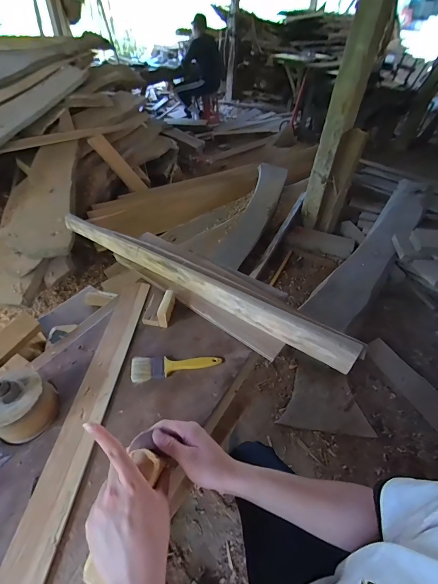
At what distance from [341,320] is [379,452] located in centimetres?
70.4

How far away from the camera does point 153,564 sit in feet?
1.005

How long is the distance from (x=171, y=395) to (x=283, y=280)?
1.401 m

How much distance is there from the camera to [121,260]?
812mm

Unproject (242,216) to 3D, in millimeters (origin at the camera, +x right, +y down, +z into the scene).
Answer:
(166, -531, 2029)

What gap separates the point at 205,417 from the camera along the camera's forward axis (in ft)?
1.766

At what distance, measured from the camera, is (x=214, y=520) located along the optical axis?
1.027 m

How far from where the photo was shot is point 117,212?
196.8 cm

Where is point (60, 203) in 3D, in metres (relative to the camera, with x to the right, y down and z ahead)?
(-0.958, -0.538, 1.760)

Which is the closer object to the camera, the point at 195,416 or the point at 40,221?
the point at 195,416

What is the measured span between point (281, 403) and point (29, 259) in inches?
58.01

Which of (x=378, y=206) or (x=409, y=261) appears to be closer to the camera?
(x=409, y=261)

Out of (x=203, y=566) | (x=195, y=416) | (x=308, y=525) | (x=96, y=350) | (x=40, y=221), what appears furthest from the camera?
(x=40, y=221)

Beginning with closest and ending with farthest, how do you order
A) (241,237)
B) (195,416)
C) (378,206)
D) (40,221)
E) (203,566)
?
(195,416)
(203,566)
(40,221)
(241,237)
(378,206)

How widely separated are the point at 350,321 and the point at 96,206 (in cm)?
175.6

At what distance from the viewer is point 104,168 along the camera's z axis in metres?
2.190

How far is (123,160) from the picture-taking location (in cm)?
226.2

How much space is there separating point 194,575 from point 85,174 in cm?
226.4

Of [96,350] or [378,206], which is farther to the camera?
[378,206]

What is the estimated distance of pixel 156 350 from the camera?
2.038ft

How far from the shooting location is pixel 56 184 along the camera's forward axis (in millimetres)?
1895

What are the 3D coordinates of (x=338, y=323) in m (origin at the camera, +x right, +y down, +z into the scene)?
(0.683, 0.182, 1.666)

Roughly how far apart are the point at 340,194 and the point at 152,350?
1.828 meters
